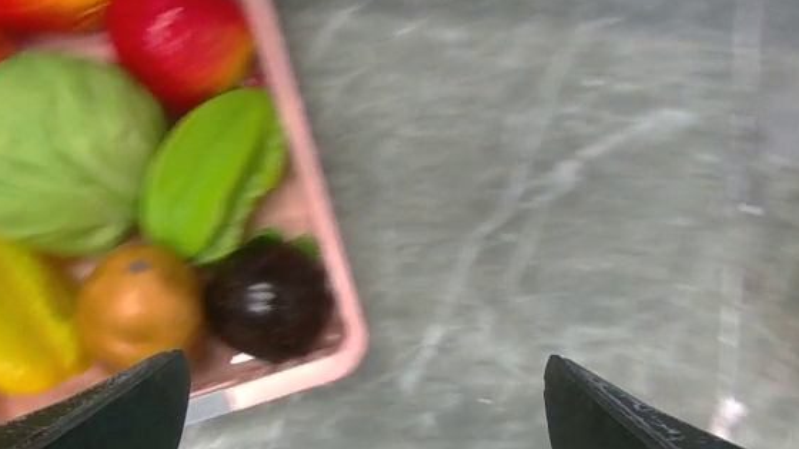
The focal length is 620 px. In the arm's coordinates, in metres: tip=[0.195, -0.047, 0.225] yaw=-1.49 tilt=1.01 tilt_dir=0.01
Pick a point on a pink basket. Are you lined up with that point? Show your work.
Pink basket: pixel (308, 178)
Where the gripper would land, going straight down: (344, 366)
Error right in the image ≈ -0.018 m
Error up in the image ≈ 0.086 m
Image right, in the arm's axes = (cos(yaw), sin(yaw)) = (cos(-1.49), sin(-1.49)) = (0.081, -0.997)
Image up, in the arm's axes = (-sin(yaw), cos(yaw)) = (0.997, 0.081)
Move = error right × image right + error up × image up = -0.018 × (0.081, -0.997) + 0.086 × (0.997, 0.081) = (0.084, 0.025) m
Target = tip + move = (0.195, -0.047) + (0.084, 0.025) = (0.279, -0.022) m
Distance to move = √(0.084² + 0.025²) = 0.088 m
Lined up (within 0.02 m)? 0.088 ≥ 0.02, so no
